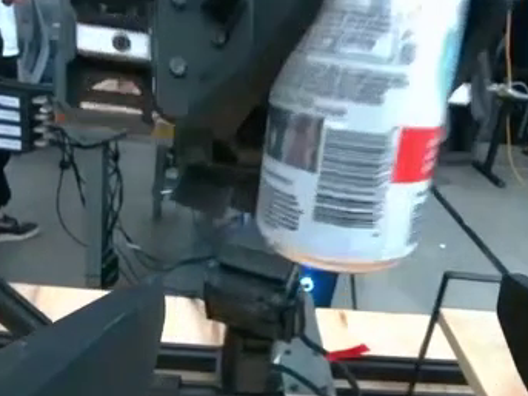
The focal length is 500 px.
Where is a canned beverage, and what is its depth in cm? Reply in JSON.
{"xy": [362, 88], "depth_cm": 13.8}
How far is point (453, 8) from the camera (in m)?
0.136
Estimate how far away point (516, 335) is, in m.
0.101
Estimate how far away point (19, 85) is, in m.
1.452
